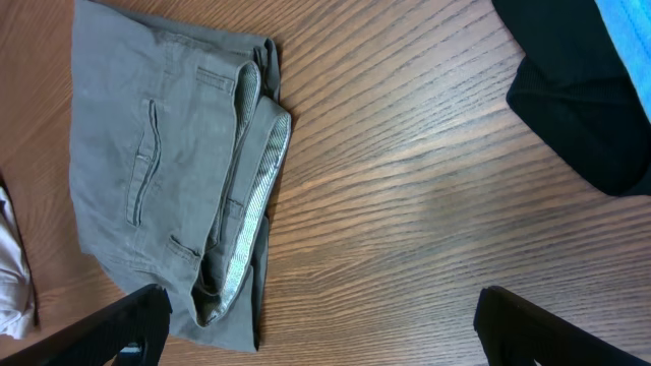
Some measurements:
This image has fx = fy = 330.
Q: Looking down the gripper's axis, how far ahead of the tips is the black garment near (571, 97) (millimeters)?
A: 109
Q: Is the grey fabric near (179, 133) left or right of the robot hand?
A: left
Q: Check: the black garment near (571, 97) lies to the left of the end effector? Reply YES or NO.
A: NO
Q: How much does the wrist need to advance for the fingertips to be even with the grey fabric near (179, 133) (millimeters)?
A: 224
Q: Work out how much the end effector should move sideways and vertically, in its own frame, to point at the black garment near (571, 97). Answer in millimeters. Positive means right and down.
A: [134, -39]
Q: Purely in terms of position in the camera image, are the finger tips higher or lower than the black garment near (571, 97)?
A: lower
